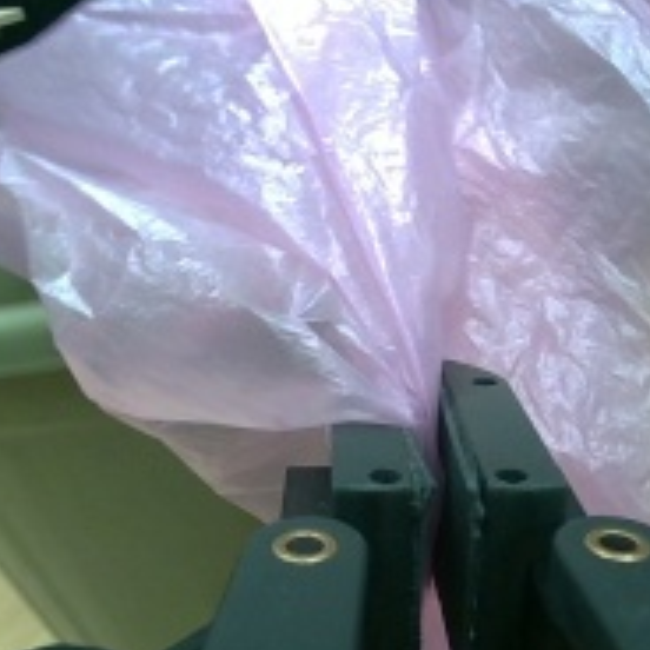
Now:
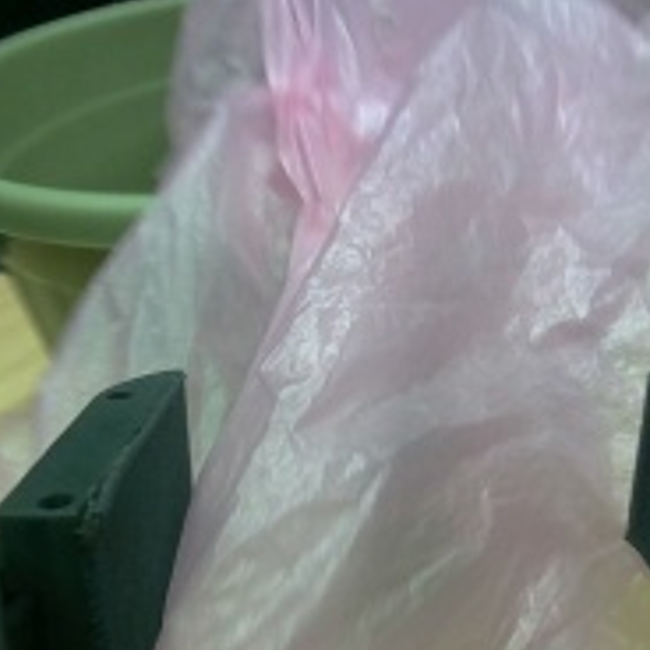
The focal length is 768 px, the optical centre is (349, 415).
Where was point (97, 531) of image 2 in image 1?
on the gripper
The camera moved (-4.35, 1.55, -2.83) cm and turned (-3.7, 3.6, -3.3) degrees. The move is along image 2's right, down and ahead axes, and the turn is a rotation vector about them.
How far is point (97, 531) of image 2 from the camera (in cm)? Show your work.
In image 1: it moves with the camera, so can't triangulate
Estimated depth ≈ 7.2 cm
